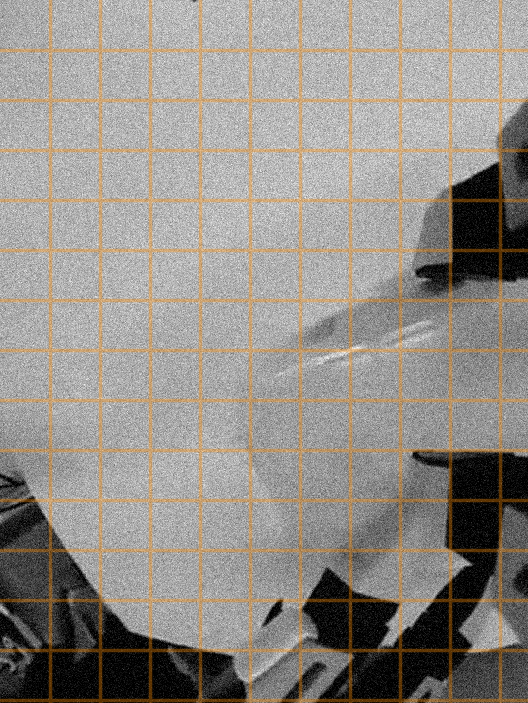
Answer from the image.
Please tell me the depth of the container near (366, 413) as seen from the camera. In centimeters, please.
20.5 cm

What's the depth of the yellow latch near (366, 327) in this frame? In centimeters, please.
19.5 cm

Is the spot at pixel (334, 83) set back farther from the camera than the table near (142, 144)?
no

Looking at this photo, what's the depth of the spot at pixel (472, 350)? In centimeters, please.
17.4 cm

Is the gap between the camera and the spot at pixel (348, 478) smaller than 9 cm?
no

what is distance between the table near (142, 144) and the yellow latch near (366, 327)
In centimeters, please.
19.6 cm

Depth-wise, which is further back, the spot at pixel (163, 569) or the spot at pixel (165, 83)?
the spot at pixel (163, 569)

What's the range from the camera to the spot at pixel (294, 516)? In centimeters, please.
24.1 cm

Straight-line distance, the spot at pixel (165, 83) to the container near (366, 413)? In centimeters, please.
25.9 cm

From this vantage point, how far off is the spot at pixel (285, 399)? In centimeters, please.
22.3 cm

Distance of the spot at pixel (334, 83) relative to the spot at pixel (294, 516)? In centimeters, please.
28.0 cm

